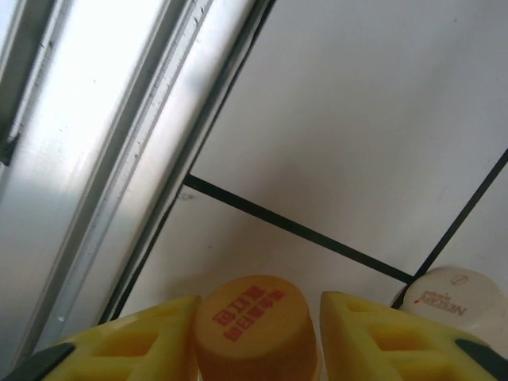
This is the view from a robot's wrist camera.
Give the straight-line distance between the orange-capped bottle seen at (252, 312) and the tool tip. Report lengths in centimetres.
1.8 centimetres

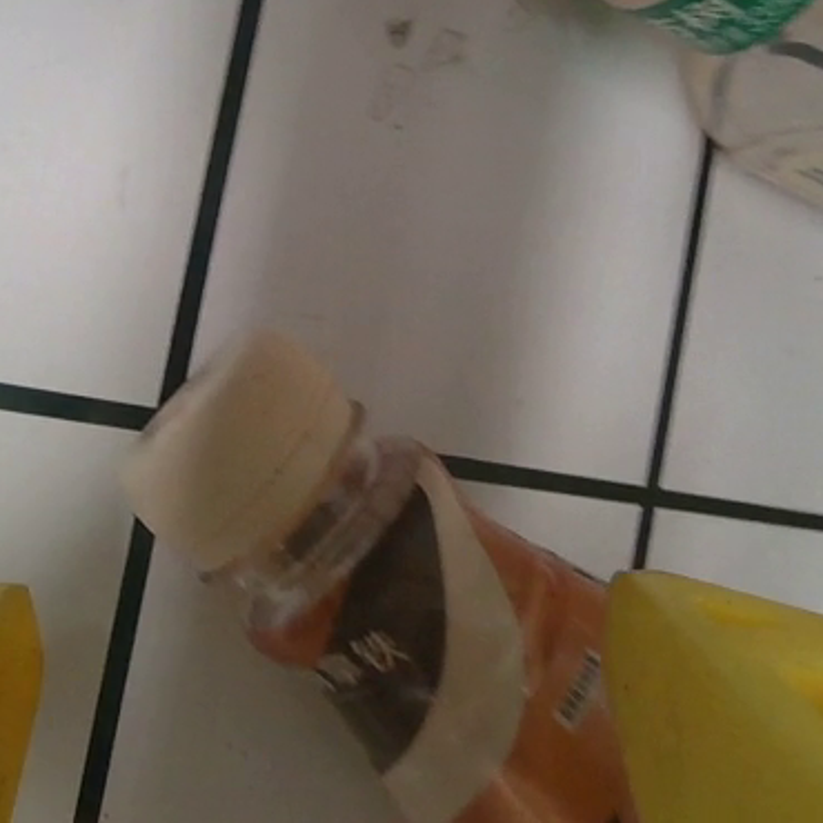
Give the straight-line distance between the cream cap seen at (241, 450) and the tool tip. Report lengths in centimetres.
2.6 centimetres

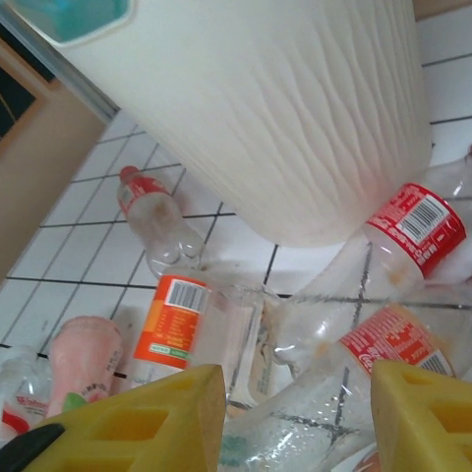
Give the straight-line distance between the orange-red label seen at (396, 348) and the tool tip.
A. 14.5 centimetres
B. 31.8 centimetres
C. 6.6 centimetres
A. 14.5 centimetres

